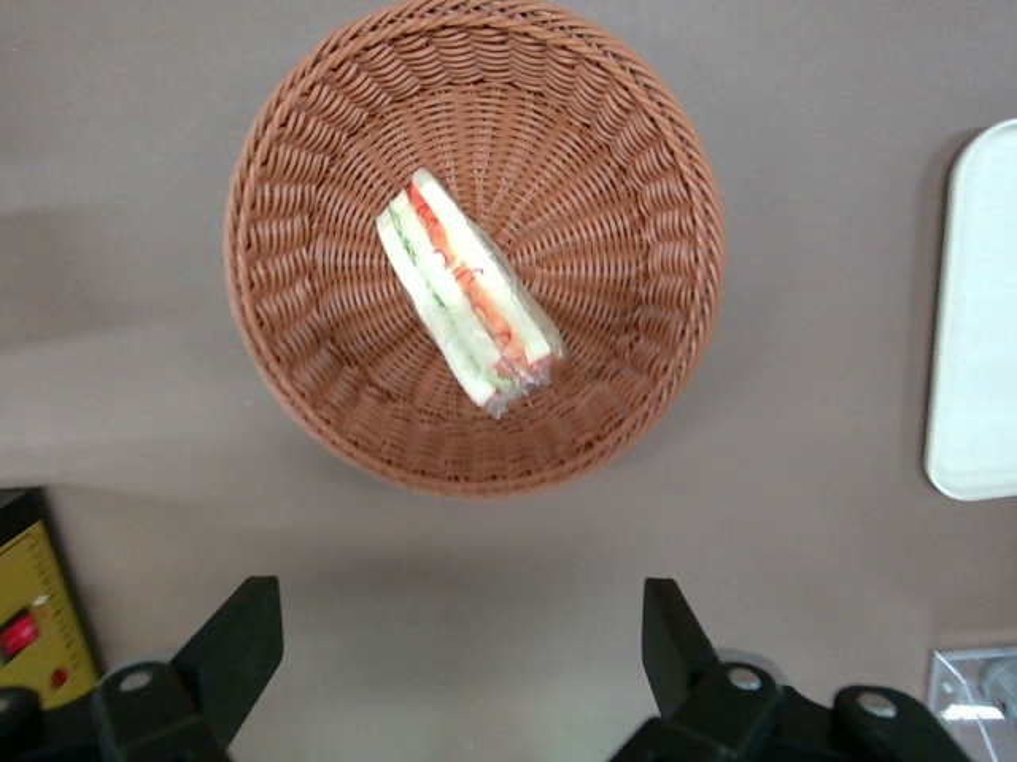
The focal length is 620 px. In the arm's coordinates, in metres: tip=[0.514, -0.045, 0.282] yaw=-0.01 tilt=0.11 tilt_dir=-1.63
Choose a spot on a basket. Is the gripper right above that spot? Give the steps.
Basket: pixel (552, 134)
Spot straight below the gripper: (487, 413)
Gap right in the picture ≈ 0.039 m
Gap up in the picture ≈ 0.141 m
Picture right, in the arm's axes = (cos(yaw), sin(yaw)) = (cos(-0.01), sin(-0.01)) = (1.000, -0.010)
Picture up, in the arm's axes = (-sin(yaw), cos(yaw)) = (0.010, 1.000)
Move = gap right · picture right + gap up · picture up = 0.039 · (1.000, -0.010) + 0.141 · (0.010, 1.000) = (0.040, 0.141) m
Target = tip + move = (0.514, -0.045) + (0.040, 0.141) = (0.554, 0.096) m
Distance to move = √(0.040² + 0.141²) = 0.147 m
Lined up (within 0.02 m)? 0.147 ≥ 0.02, so no
